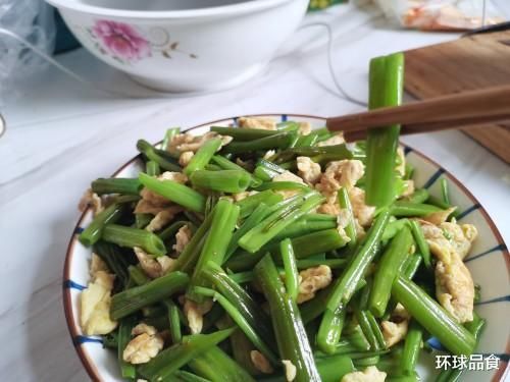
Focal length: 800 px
Range to the scrambled egg piece at 452,266? Answer in cm. Round it. Answer in a sentence.
Seen from the camera, the scrambled egg piece at 452,266 lies at a depth of 39 cm.
how long is the scrambled egg piece at 452,266 actually, not in the image
Answer in cm. Round it. Answer in a sentence.
The overall length of the scrambled egg piece at 452,266 works out to 5 cm.
